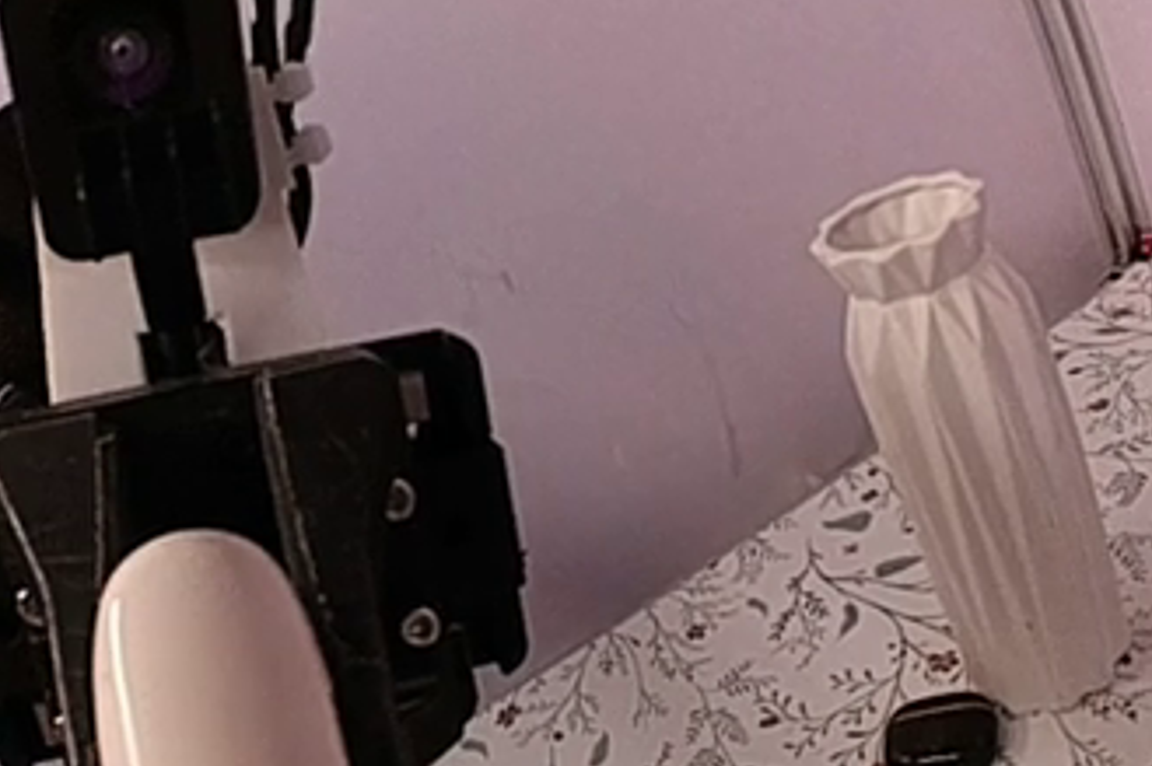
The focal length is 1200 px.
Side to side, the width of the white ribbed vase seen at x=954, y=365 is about 0.075 metres.
